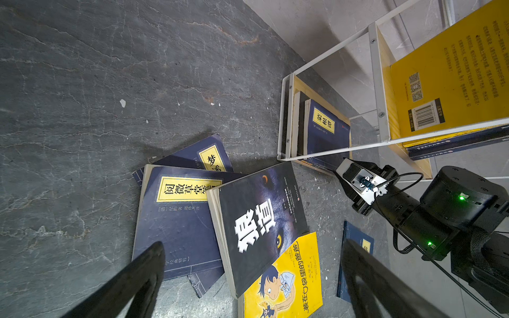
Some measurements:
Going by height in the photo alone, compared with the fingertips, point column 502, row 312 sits lower.
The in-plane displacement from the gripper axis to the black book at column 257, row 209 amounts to 0.8 cm right and 12.5 cm down.
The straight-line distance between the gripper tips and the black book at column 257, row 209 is 20.5 cm.
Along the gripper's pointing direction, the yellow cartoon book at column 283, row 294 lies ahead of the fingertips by 11.9 cm.
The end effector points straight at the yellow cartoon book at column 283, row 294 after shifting 5.6 cm right and 27.6 cm down.
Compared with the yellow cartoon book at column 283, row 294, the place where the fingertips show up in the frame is higher.
